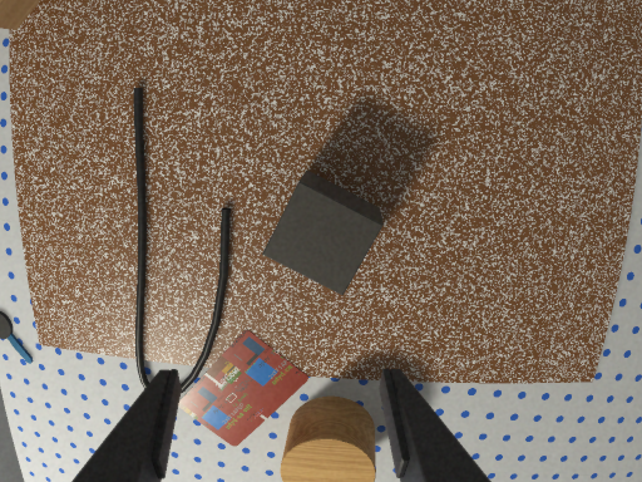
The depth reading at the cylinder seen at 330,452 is 0.28 metres.
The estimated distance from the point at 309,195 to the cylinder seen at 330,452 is 0.16 metres.
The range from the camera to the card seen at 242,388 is 0.32 metres.
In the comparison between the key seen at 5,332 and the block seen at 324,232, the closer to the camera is the block.
